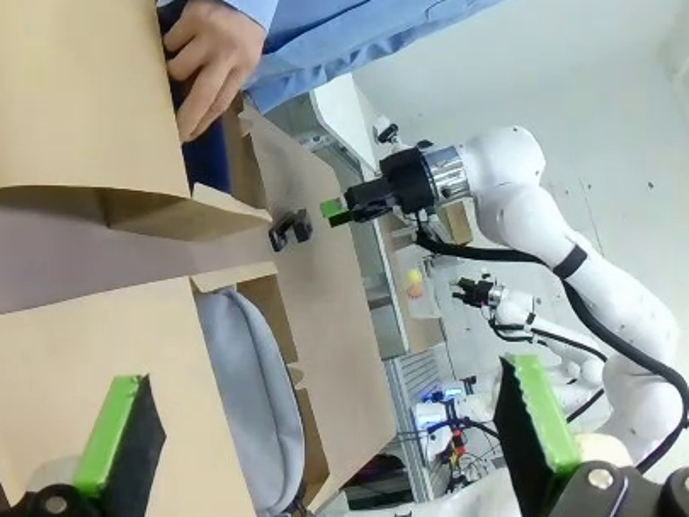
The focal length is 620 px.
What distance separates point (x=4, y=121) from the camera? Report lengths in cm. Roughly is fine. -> Point (x=4, y=121) sits about 33 centimeters away.
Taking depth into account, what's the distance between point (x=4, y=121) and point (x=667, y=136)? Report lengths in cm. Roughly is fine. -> The distance is about 389 centimeters.
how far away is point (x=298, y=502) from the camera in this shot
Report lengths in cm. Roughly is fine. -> 51 centimeters.
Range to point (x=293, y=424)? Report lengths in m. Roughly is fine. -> Its depth is about 0.50 meters.
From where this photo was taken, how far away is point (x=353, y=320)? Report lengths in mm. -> 1148 millimeters from the camera.
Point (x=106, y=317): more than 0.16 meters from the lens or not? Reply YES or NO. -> YES
